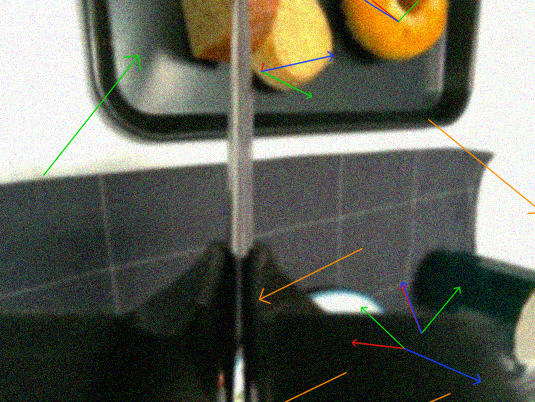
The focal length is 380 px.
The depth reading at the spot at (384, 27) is 28.6 cm.
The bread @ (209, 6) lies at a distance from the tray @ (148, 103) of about 7.1 cm.
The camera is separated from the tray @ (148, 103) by 24.0 cm.
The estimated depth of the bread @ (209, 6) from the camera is 20.8 cm.
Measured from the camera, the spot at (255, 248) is 13.0 cm away.
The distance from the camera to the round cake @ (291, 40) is 24.5 cm.
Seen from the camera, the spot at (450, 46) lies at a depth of 37.2 cm.
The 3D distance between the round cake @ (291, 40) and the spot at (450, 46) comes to 21.2 cm.
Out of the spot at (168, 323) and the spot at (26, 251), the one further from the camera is the spot at (26, 251).
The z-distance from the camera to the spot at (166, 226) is 25.9 cm.
